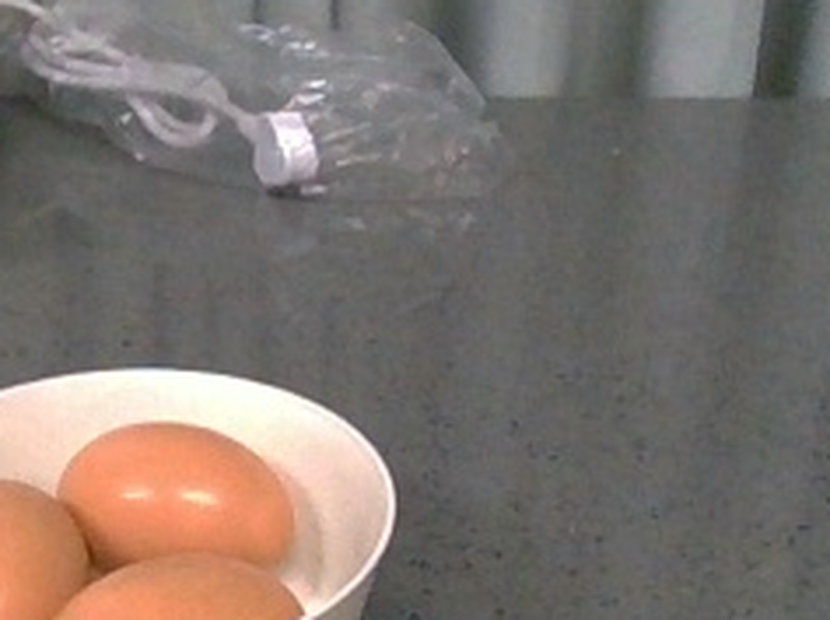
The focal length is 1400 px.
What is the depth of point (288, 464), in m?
0.333
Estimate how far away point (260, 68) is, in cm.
59.2
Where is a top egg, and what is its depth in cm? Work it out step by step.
Pixel: (152, 492)
Edges: (57, 493), (288, 493)
Size in the image = 288 − 57 = 231 px
True size ≈ 5.3 cm
Depth = focal length × true size / size in the image = 1400 × 5.3 / 231 = 32.1 cm
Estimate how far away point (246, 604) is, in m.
0.275
